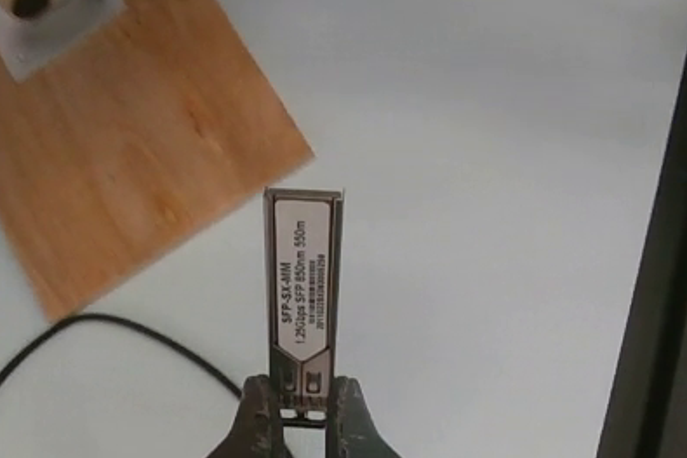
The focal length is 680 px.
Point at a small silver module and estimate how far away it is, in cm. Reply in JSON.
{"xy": [301, 218], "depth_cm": 11.5}
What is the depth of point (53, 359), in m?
0.49
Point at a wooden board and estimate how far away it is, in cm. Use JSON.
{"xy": [105, 157], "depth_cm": 48.7}
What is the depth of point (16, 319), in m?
0.49
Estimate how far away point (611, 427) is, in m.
0.43
